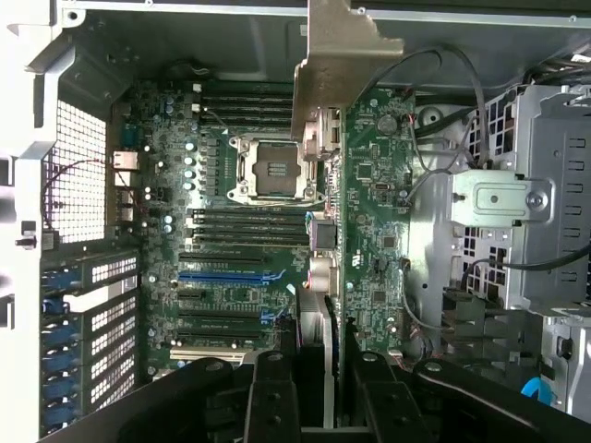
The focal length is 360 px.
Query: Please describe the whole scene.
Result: A robot gripper with black, bolted parts reaches into an open desktop computer. A green circuit board with a processor socket, memory slots and expansion slots fills the middle. Metal panels and dark cables are on the right, and vented metal with blue clips is on the left.
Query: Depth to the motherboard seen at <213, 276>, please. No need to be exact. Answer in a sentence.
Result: I'd say 38 cm.
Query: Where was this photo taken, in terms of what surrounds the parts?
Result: It looks into the inside of an opened metal computer case.
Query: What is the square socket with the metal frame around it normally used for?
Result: It holds a processor and connects it to the rest of the computer.
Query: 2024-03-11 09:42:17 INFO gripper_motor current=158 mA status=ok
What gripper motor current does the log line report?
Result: 158 mA
